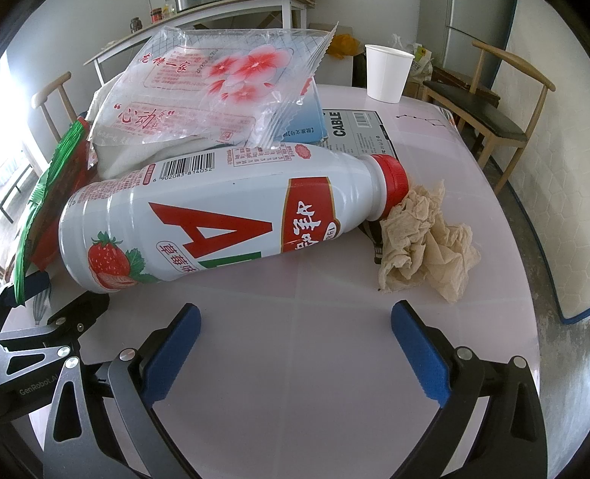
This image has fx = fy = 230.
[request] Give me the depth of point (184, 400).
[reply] 9.0 centimetres.
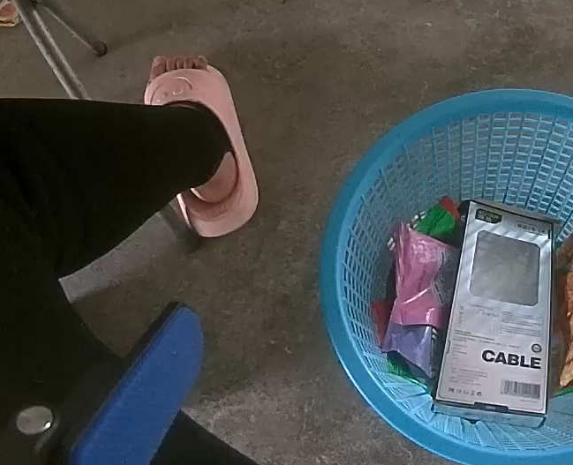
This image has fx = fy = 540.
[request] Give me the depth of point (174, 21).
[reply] 75.7 centimetres.
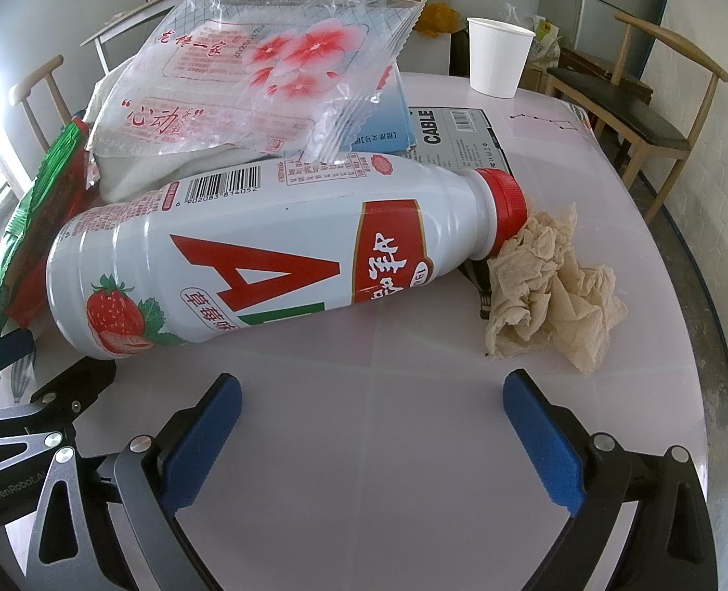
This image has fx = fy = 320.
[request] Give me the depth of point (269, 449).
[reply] 10.3 centimetres.
